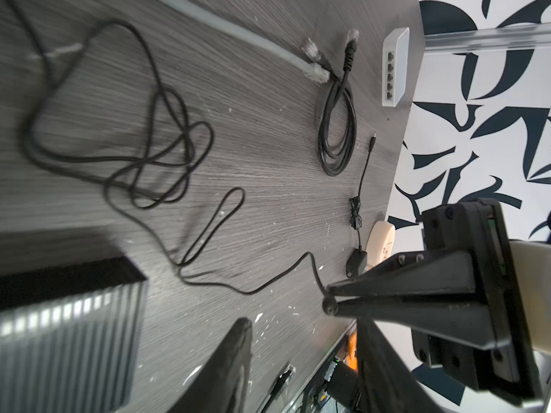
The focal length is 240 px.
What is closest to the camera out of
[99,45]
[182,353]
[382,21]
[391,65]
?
[99,45]

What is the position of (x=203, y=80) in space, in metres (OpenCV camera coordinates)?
(-0.043, -0.073, 0.148)

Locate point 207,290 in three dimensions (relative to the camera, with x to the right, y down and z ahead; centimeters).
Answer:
(-5.2, 6.1, 19.5)

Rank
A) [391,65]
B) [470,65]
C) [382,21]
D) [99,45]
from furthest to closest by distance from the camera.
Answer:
1. [470,65]
2. [391,65]
3. [382,21]
4. [99,45]

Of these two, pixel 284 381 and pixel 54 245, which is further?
pixel 284 381

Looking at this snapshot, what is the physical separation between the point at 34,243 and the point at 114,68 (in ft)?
0.260

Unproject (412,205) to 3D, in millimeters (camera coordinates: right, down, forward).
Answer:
(410, -2, 655)

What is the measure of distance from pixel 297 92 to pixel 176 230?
0.154m

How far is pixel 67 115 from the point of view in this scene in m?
0.109

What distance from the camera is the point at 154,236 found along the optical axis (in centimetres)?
15.1

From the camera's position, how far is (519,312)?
11.2cm

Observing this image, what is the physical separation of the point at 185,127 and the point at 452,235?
0.568 ft

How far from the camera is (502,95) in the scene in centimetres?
51.5

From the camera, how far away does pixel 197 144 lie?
0.515 feet

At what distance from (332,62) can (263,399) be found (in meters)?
0.397

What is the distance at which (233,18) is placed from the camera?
0.152 meters

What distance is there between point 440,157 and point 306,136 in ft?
1.841

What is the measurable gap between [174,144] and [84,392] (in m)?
0.118

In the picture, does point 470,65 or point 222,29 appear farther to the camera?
point 470,65

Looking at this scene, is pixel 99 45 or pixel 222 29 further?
pixel 222 29

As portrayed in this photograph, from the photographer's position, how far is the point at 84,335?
0.113 m

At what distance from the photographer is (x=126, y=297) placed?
0.121 metres

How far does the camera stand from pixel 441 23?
53.9 cm
